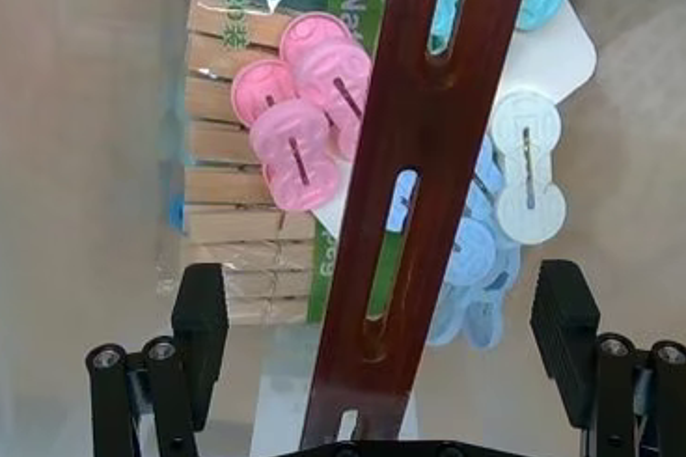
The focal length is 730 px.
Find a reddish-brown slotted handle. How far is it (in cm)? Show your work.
Location: (459, 41)
Edge pixels: (370, 85), (487, 115)
Span in the image = sqrt((487 - 370)^2 + (115 - 85)^2) = 121 px
Physical span ≈ 1.7 cm
Depth = focal length * physical span / span in the image = 730 * 1.7 / 121 = 10.3 cm
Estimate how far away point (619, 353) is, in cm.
15.1
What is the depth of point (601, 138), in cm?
28.4
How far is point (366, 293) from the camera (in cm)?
12.5
